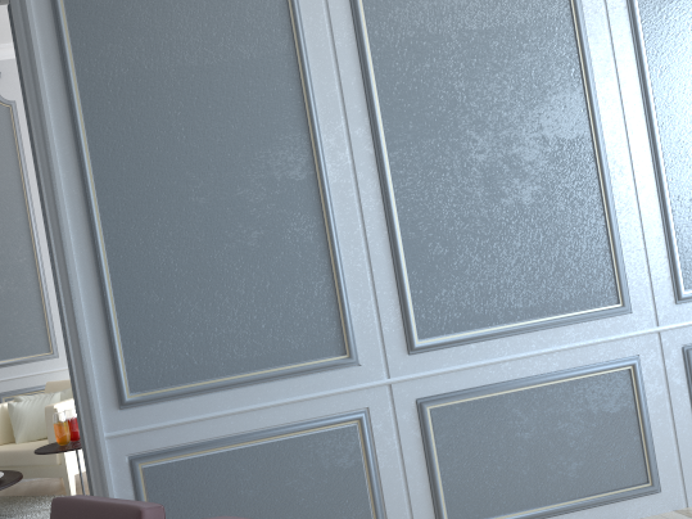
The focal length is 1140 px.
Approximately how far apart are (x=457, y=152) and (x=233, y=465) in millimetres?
1335

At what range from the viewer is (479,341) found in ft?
13.2

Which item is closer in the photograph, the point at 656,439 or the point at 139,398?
the point at 139,398

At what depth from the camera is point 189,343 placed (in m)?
3.80

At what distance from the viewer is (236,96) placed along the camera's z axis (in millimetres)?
3855

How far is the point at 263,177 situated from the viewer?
152 inches

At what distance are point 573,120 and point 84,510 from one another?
88.7 inches

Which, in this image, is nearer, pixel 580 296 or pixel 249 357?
pixel 249 357

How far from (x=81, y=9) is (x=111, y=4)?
3.9 inches

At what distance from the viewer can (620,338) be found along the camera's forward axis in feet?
13.6

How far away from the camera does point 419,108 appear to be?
157 inches

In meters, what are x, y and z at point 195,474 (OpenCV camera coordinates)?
(-0.50, 0.72, 3.80)

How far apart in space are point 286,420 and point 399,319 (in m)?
0.52

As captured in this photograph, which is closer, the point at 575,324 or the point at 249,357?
the point at 249,357

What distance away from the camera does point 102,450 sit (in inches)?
147

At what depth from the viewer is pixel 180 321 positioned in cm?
380

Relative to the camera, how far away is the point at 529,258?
13.3 ft

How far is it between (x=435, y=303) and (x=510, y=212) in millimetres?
425

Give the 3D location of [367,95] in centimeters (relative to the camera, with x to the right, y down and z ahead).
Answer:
(8, -57, 395)

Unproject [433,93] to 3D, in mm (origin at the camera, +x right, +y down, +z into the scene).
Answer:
(307, -584, 4005)

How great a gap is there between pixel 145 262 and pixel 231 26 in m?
0.85
